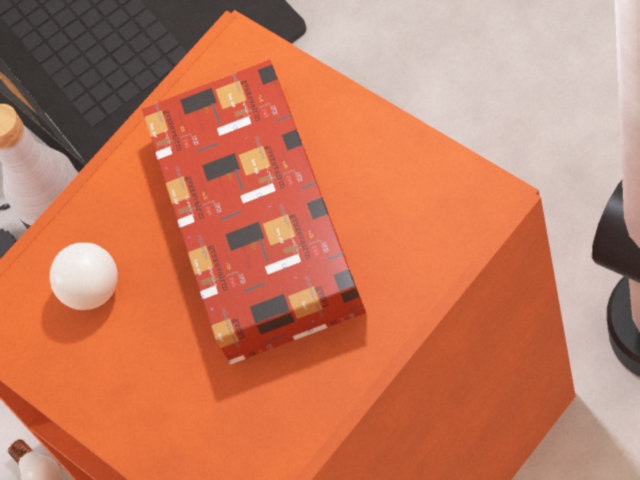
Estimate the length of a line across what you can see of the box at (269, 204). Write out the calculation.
Physical span: about 9.0 cm
Edge pixels: (183, 237), (318, 186)
Apparent span = sqrt((318 - 183)^2 + (237 - 186)^2) = 144 px
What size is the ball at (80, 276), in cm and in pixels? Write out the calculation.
Physical span: about 4.2 cm
Edge pixels: (50, 276), (117, 276)
Apparent span = 117 - 50 = 67 px
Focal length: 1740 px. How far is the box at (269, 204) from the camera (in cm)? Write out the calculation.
Depth = focal length * physical span / apparent span = 1740 * 9.0 / 144 = 108.8 cm
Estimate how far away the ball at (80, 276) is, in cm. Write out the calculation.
Depth = focal length * physical span / apparent span = 1740 * 4.2 / 67 = 109.1 cm
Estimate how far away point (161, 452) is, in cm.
106.1
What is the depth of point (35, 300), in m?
1.129
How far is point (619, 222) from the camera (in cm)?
122.4
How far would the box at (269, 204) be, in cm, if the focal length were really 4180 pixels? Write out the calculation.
Depth = focal length * physical span / apparent span = 4180 * 9.0 / 144 = 261.2 cm
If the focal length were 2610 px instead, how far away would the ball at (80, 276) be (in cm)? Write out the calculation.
Depth = focal length * physical span / apparent span = 2610 * 4.2 / 67 = 163.6 cm
